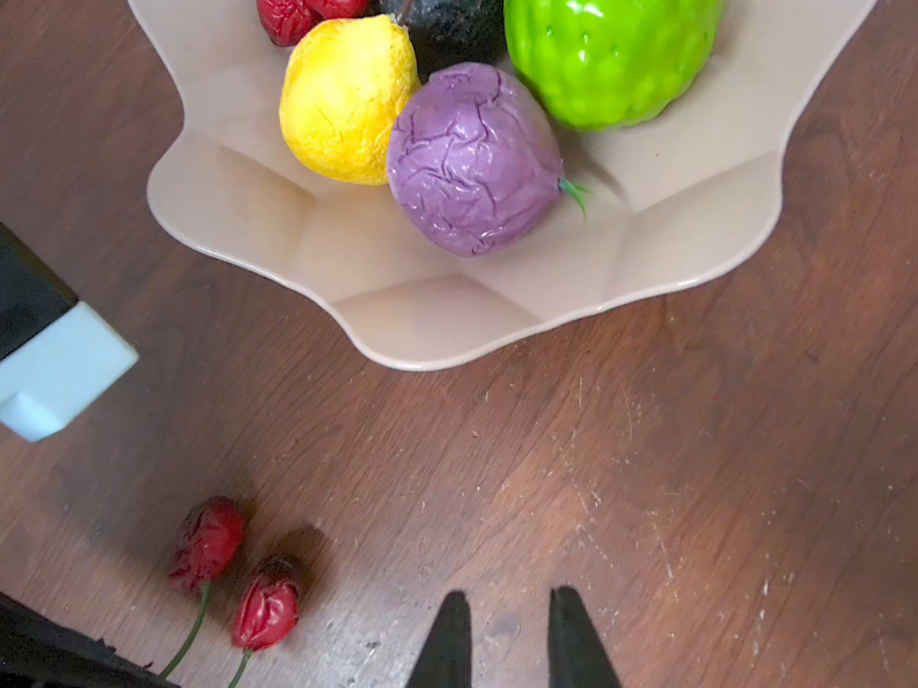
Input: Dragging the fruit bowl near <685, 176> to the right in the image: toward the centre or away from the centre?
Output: away from the centre
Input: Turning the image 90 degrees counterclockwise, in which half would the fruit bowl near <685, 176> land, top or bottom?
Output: top
